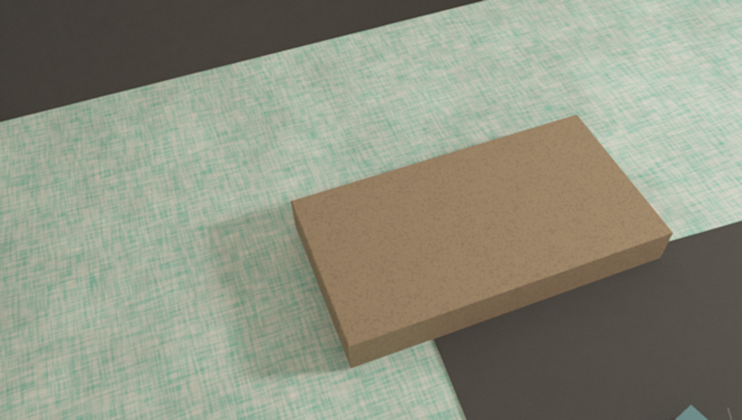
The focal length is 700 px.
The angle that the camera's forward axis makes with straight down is 39 deg.
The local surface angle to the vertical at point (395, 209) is 90 deg.
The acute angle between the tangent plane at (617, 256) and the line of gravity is 1 deg.
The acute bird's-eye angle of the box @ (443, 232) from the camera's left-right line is 21 deg.
